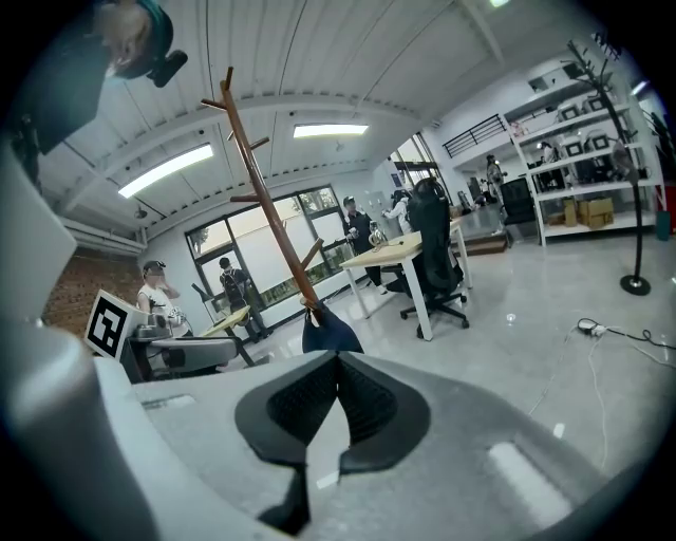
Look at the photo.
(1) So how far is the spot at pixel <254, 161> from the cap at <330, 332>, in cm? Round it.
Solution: About 49cm.
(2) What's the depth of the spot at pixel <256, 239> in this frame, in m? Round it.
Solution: About 3.12m.
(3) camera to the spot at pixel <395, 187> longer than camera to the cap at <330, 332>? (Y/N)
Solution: Y.
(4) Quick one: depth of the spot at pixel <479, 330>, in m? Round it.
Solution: About 0.93m.
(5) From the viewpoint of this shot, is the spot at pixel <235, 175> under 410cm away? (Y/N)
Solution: Y.
